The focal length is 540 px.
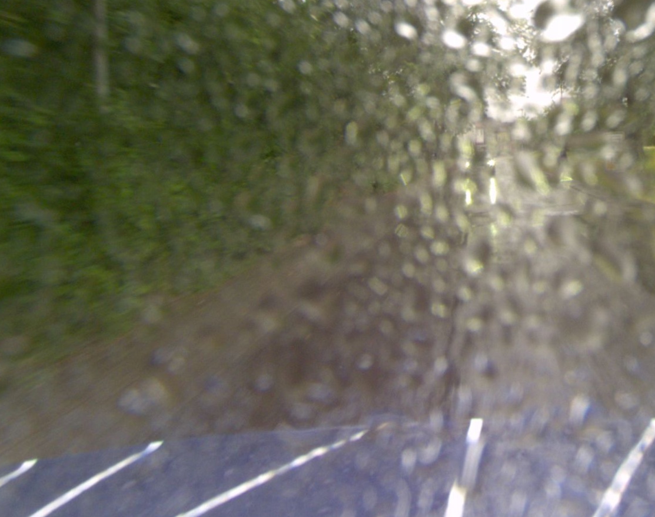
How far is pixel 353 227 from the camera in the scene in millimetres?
10847

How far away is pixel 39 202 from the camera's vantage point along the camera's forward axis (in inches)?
197

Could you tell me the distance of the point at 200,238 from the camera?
6525 mm

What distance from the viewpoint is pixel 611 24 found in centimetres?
2032

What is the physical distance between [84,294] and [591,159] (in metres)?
32.8

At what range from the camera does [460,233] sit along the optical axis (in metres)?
10.2

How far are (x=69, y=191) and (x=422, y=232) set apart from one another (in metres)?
6.88

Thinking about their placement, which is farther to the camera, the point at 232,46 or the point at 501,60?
the point at 501,60

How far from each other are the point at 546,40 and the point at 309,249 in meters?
19.1

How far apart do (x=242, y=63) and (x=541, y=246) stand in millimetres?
5078

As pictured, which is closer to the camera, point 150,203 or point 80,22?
point 80,22

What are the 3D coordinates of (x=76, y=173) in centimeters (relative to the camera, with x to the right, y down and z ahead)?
(-192, -74, 499)

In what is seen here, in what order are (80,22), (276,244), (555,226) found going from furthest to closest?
(555,226) > (276,244) > (80,22)

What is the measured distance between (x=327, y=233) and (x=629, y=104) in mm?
18401

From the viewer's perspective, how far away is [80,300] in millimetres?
4501

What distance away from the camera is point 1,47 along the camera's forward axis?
3.56 meters

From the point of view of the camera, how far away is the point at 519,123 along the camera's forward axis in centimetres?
6756

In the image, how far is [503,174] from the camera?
91.0ft

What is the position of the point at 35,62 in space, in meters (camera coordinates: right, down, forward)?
(-2.45, -1.76, 5.33)

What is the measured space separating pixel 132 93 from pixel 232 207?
5.76 ft

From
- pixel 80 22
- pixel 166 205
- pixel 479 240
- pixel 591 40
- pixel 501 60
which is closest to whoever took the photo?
pixel 80 22

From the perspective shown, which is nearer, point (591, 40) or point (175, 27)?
point (175, 27)

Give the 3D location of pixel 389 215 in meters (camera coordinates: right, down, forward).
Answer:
(1.48, -0.97, 12.59)
